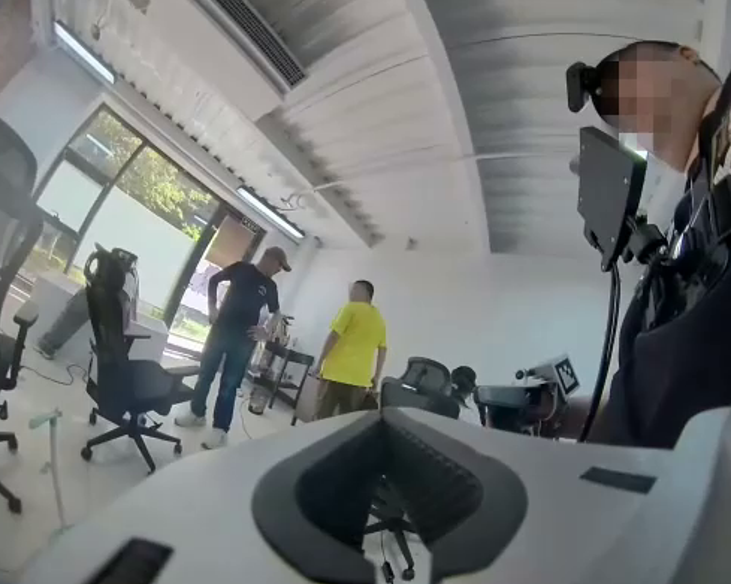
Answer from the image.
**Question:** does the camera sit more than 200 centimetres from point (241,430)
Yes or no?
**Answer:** yes

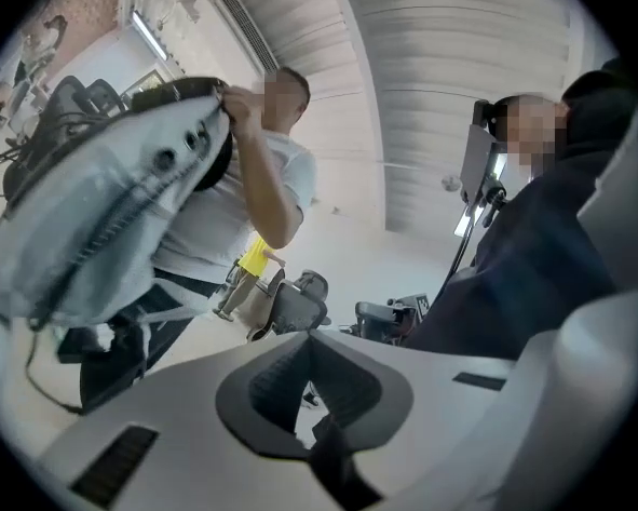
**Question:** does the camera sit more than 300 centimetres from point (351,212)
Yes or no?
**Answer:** yes

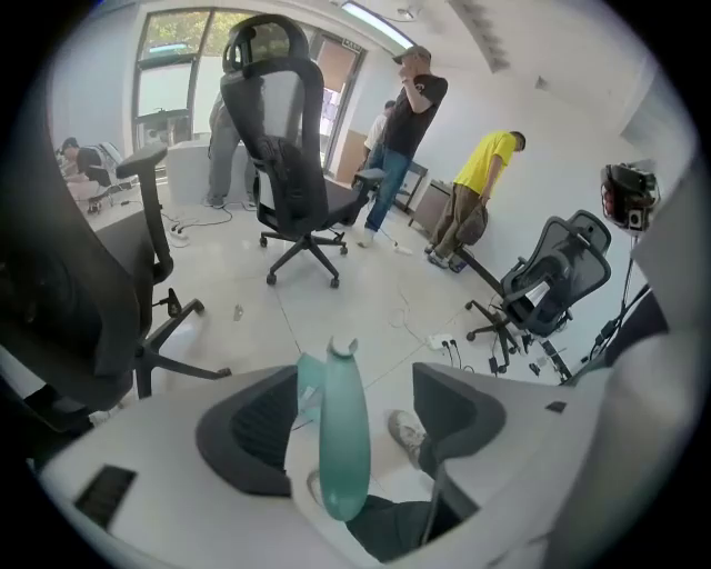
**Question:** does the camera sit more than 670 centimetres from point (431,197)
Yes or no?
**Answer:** no

